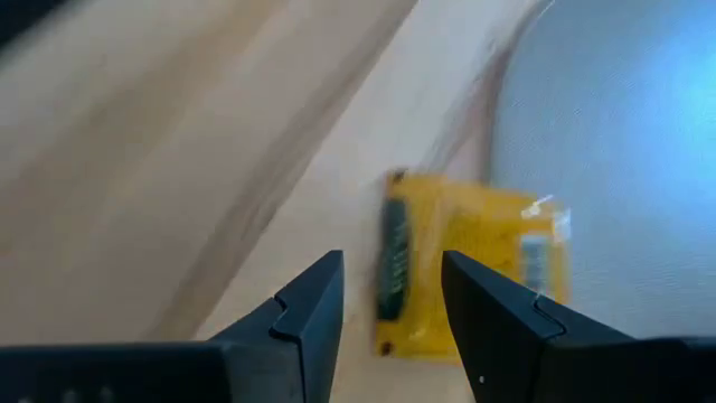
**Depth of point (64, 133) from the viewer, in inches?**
Around 5 in.

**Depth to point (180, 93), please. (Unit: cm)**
Around 13 cm.

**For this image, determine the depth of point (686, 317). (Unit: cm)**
Around 17 cm.

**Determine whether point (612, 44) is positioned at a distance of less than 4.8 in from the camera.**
No.

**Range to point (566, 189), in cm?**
Around 17 cm.

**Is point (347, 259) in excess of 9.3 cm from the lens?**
Yes.

